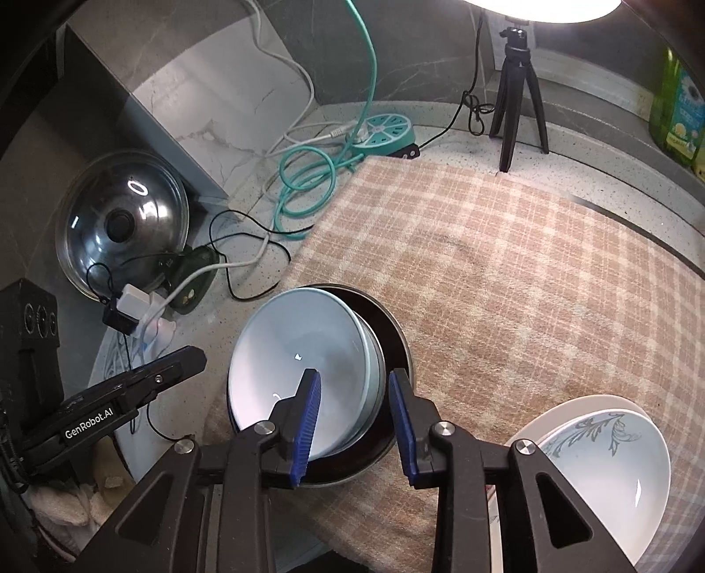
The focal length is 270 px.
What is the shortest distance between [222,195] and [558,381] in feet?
1.798

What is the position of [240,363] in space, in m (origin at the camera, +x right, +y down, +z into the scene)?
(-0.082, 0.042, 0.183)

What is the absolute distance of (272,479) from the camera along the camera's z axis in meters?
0.064

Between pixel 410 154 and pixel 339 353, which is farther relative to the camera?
pixel 410 154

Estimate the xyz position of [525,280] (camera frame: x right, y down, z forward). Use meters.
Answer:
(0.157, -0.023, 0.212)

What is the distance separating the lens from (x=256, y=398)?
0.583 ft

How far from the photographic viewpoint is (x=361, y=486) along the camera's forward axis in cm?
19.6

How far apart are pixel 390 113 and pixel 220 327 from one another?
462 mm

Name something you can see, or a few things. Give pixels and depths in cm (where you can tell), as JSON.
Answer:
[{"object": "checked cloth", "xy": [507, 273], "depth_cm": 22.1}, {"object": "white plate", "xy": [573, 403], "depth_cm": 14.0}, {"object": "patterned pale bowl", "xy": [608, 463]}, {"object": "steel pot lid", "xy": [123, 221]}, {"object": "tripod", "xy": [520, 88]}, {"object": "light blue bowl", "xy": [304, 353], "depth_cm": 18.3}]

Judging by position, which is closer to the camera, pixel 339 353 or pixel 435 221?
pixel 339 353

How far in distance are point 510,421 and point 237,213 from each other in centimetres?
49.9

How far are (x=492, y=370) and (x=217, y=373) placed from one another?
1.090ft

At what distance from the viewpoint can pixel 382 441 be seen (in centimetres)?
15.2

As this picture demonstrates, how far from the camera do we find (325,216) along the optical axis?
1.044 ft

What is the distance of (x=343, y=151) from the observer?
379 mm

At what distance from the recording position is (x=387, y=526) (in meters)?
0.174

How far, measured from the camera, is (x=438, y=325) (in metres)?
0.229
